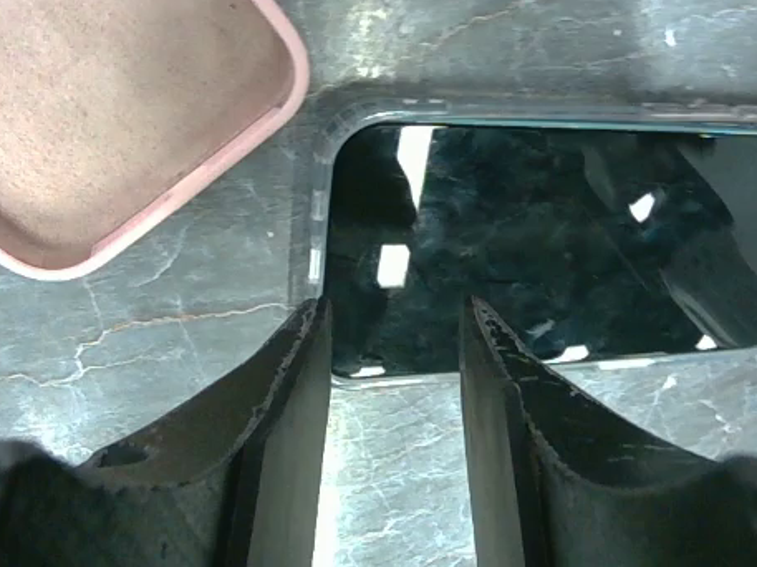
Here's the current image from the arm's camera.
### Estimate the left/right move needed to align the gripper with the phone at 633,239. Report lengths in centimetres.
Right 6.4 cm

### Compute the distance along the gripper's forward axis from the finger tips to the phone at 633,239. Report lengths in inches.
Roughly 1.5 in

